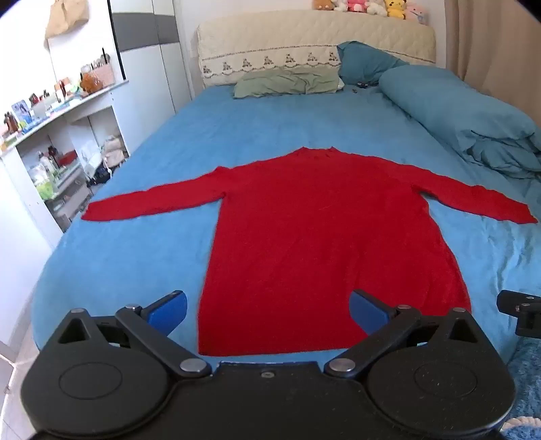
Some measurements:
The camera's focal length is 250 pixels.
**From the camera's viewpoint, is the green pillow @ (287, 81) closer in than the rolled blue duvet @ (466, 115)? True or false?**
false

**At what distance from the camera does the blue bed sheet @ (142, 257) appear? I need it in centimeters.**
about 44.0 cm

**How far into the scene is the blue pillow @ (364, 60), counting from the camera? I need it in centimeters.**
about 128.3 cm

**Estimate the distance that separates the green pillow @ (287, 81) and the rolled blue duvet @ (466, 115). I need it in centimeters.**
about 101.5 cm

**Is the spot at pixel (243, 76) in front of the red long-sleeved sweater @ (321, 229), as seen from the camera? True or false?**
false

**Next: the spot at pixel (340, 101) or the spot at pixel (278, 312), which is closer to the camera?**
the spot at pixel (278, 312)

**how much behind the spot at pixel (304, 279) is the spot at pixel (413, 71)
I need it in centimeters.**
about 52.7 cm

